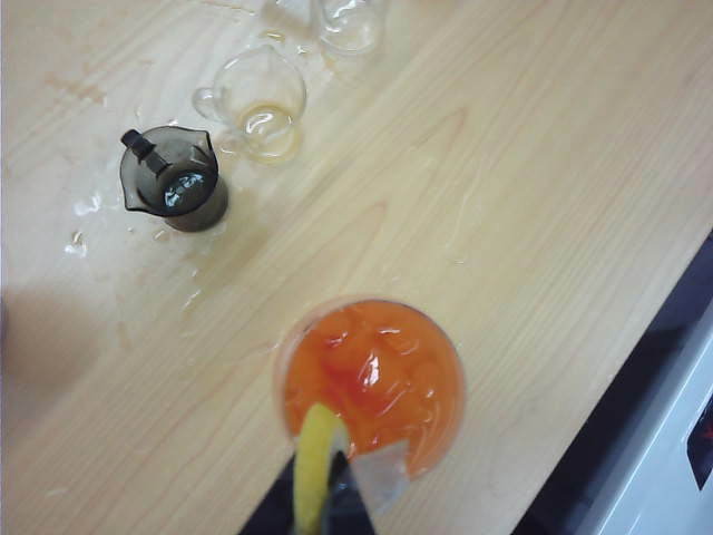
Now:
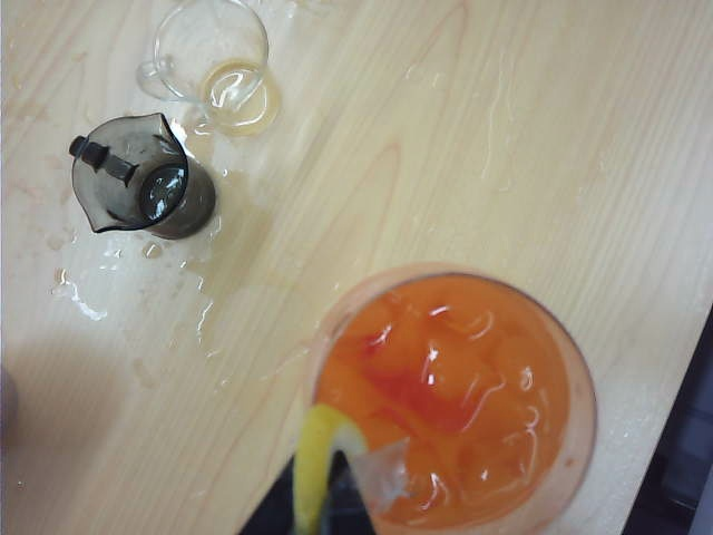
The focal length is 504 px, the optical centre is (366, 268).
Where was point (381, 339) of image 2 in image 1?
[339, 340]
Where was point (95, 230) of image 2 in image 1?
[127, 208]
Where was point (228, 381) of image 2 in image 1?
[195, 361]
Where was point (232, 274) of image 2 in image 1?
[222, 272]
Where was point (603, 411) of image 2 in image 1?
[496, 461]
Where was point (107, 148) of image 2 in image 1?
[153, 146]
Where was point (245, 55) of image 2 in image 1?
[283, 102]
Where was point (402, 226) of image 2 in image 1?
[373, 270]
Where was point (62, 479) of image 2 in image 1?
[25, 410]
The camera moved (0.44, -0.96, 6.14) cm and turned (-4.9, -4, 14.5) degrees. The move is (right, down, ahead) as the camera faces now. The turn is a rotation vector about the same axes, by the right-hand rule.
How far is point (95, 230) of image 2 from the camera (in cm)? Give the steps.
Match in image 1: (127, 208)
Lens distortion: small
Corrected for the turn = (127, 208) rotated by (4.9, 4, -14.5) degrees = (154, 223)
Parallax in x = 154 - 95 = 59 px
Pixels from centre = 154 - 366 = -212 px
Depth = (focal length * move right - pixels from centre * move ahead) / parallax = (504 * 0.44 - (-212) * 6.14) / 59 = (221.76 - (-1301.68)) / 59 = 1523.44 / 59 = 25.8 cm
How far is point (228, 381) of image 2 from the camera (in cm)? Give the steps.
Match in image 1: (195, 361)
Lens distortion: small
Corrected for the turn = (195, 361) rotated by (4.9, 4, -14.5) degrees = (257, 350)
Parallax in y = 350 - 381 = -31 px
Pixels from centre = 350 - 268 = 82 px
Depth = (focal length * move down - pixels from centre * move ahead) / parallax = (504 * (-0.96) - 82 * 6.14) / (-31) = (-483.84 - 503.48) / (-31) = -987.32 / (-31) = 31.8 cm
